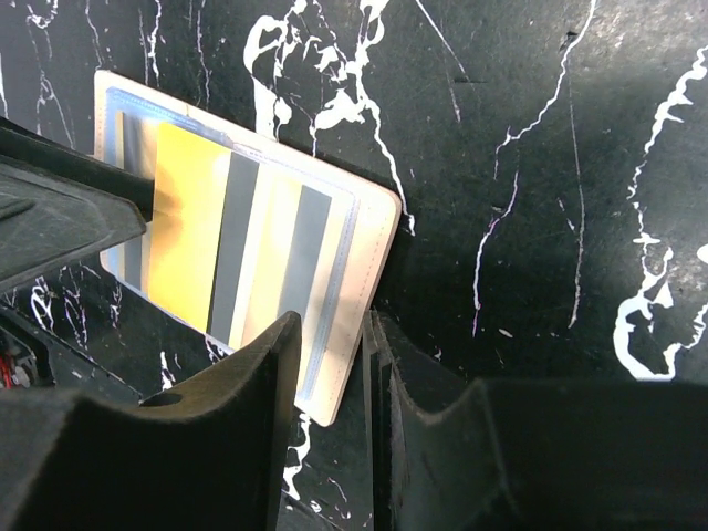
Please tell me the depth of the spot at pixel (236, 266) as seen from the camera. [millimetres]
179 mm
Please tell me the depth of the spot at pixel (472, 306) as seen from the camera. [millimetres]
141 mm
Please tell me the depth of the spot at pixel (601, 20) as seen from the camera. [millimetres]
102 mm
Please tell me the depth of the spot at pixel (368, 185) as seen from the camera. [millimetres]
143 mm
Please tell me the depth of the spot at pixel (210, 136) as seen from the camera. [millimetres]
169 mm
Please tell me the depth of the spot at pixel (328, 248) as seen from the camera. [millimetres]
156 mm
